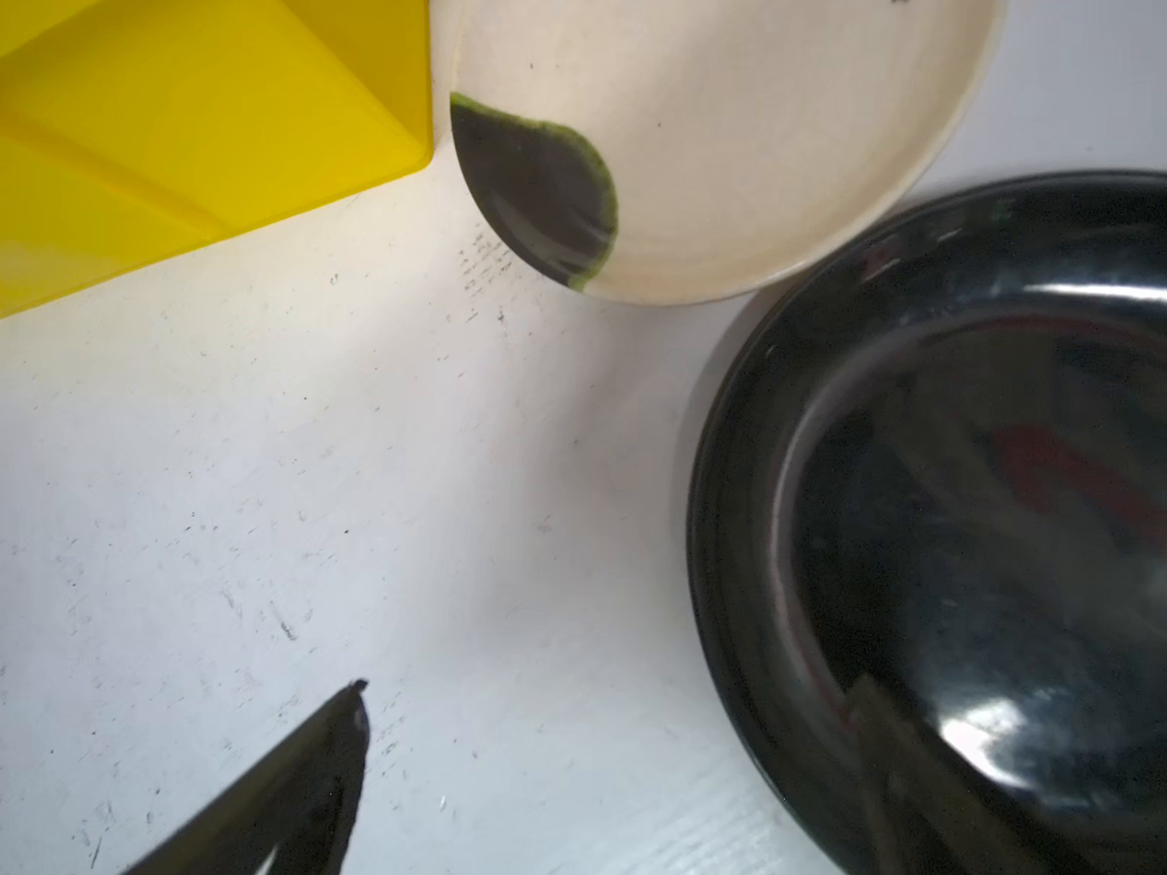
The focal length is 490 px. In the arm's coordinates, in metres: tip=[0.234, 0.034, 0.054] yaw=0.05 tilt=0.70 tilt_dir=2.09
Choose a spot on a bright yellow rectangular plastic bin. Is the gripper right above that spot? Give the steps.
Bright yellow rectangular plastic bin: pixel (127, 132)
Where the gripper would land: (664, 649)
Offset right in the image ≈ -0.141 m
Offset up in the image ≈ 0.138 m
Image right, in the arm's axes = (cos(yaw), sin(yaw)) = (cos(0.05), sin(0.05)) = (0.999, 0.050)
Image up, in the arm's axes = (-sin(yaw), cos(yaw)) = (-0.050, 0.999)
Move = offset right · image right + offset up · image up = -0.141 · (0.999, 0.050) + 0.138 · (-0.050, 0.999) = (-0.148, 0.131) m
Target = tip + move = (0.234, 0.034) + (-0.148, 0.131) = (0.086, 0.165) m
Length of the move = √((-0.148)² + 0.131²) = 0.198 m
Lined up (within 0.02 m)? 0.198 ≥ 0.02, so no
